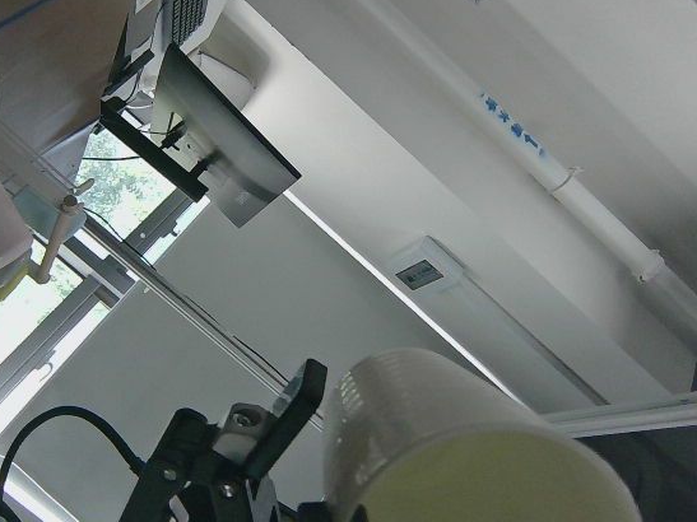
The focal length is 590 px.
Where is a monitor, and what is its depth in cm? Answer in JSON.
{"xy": [210, 152], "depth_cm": 117.6}
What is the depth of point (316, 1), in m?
2.460
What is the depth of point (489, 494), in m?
0.198
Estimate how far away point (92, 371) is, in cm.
237.3
